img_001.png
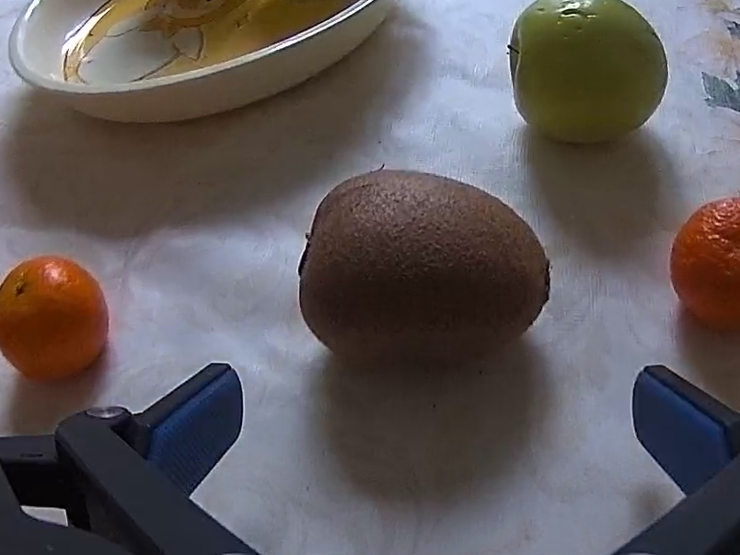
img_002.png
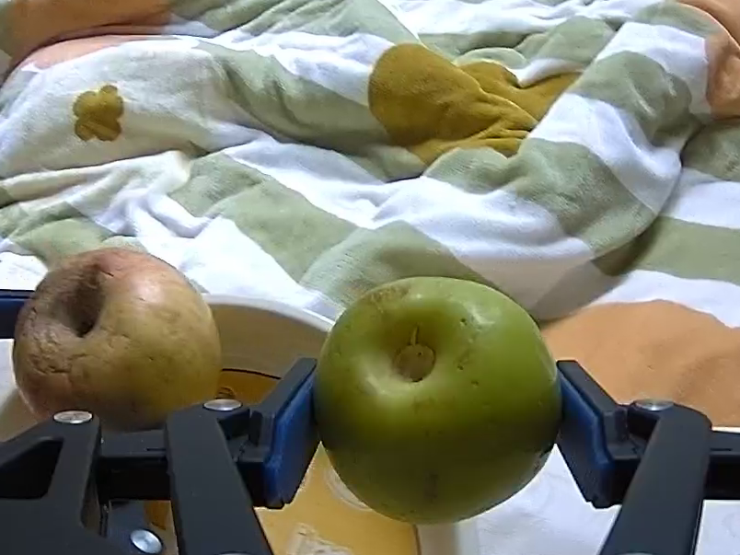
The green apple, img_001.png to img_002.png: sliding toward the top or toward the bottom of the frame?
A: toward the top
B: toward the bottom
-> B
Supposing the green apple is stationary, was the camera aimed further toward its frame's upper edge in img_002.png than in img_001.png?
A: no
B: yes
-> B
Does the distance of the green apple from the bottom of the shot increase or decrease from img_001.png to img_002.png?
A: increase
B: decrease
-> B
